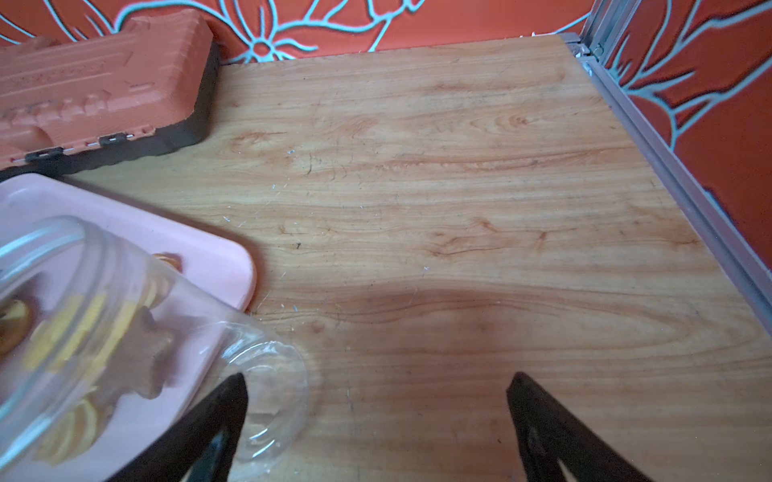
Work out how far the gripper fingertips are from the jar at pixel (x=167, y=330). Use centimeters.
14.7 cm
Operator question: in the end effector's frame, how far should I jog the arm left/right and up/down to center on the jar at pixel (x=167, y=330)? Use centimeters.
13.0 cm left; 3.5 cm down
